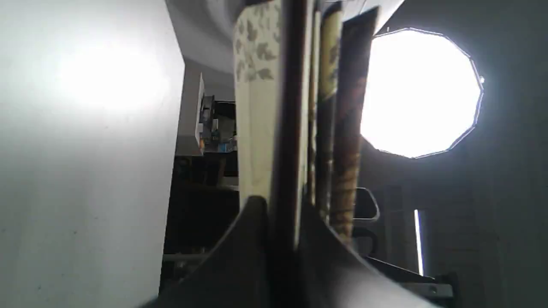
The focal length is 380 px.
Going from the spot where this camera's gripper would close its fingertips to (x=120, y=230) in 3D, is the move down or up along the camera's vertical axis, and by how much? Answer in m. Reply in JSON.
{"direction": "down", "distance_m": 0.065}

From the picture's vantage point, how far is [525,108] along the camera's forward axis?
3.530m

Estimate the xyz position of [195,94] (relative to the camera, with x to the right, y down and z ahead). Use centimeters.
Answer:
(-47.6, -23.7, 246.0)

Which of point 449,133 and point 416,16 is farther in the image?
point 416,16

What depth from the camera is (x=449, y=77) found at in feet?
9.861

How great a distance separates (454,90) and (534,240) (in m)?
1.779

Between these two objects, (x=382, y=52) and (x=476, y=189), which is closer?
(x=382, y=52)

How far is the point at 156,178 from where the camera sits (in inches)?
20.12

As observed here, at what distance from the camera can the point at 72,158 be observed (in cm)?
25.8

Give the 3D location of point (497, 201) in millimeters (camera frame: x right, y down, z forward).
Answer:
(2302, 711, 3932)

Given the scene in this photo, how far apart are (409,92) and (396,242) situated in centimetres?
287.5

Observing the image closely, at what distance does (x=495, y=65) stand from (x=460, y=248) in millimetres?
2179

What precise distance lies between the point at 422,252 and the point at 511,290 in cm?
115.0

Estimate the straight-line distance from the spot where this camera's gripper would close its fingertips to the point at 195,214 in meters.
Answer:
4.020

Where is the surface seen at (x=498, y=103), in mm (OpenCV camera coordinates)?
(2164, -263, 3676)

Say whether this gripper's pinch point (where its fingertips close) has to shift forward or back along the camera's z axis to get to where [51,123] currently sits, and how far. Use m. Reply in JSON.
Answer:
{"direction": "forward", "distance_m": 0.106}

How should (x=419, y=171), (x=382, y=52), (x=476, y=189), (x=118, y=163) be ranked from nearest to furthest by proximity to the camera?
(x=118, y=163) < (x=382, y=52) < (x=476, y=189) < (x=419, y=171)

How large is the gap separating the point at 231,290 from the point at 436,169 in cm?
503.3

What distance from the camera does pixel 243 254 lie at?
81 mm

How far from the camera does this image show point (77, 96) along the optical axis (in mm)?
257

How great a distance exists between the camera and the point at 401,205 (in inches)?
200.61

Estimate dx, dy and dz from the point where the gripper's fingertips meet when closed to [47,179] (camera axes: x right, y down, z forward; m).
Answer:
(-0.132, -0.002, 0.106)

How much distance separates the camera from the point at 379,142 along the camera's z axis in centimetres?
323.4

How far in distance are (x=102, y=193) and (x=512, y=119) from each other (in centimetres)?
411.3

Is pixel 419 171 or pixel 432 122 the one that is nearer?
pixel 432 122

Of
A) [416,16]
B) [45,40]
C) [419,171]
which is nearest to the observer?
[45,40]

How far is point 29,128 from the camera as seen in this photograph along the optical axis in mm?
203
